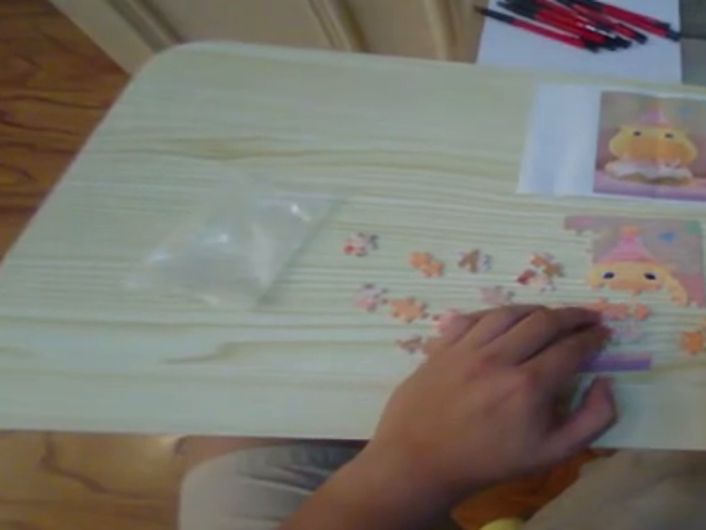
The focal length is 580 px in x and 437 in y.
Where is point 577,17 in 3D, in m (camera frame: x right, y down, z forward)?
(0.217, -0.352, 0.578)

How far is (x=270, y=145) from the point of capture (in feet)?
1.604

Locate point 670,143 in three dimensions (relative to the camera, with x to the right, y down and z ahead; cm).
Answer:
(23.2, -13.1, 40.5)

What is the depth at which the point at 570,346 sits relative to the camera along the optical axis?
30.9 cm

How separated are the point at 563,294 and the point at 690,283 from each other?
8.9 centimetres

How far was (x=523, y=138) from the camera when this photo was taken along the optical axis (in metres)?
0.443

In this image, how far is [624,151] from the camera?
0.413 m

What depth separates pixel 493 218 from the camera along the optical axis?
414 millimetres

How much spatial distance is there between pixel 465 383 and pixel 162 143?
333 mm

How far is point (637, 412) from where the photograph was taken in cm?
32.1

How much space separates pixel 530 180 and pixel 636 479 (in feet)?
1.155

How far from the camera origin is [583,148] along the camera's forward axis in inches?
16.67

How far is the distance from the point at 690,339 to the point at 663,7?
51.0 centimetres

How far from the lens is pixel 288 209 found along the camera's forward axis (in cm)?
45.5

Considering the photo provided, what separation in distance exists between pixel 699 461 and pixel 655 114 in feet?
1.338

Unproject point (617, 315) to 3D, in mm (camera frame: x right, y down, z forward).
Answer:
(160, 45, 351)

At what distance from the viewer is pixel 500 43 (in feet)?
1.951
